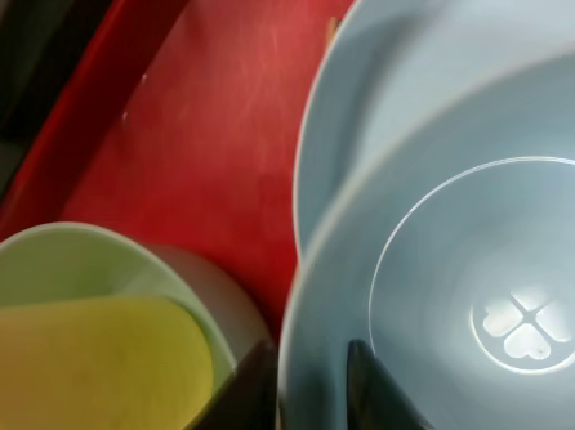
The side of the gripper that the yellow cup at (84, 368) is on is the left.
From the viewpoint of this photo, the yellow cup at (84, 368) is ten centimetres away.
